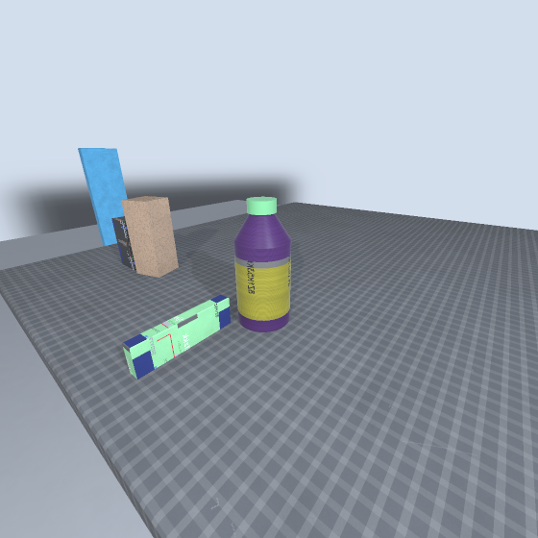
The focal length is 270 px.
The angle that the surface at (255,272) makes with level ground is 90 deg.
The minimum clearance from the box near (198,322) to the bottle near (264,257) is 0.01 metres.
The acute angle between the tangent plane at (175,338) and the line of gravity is 0 deg.
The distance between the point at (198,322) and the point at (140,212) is 0.21 metres.
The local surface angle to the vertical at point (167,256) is 0 deg.
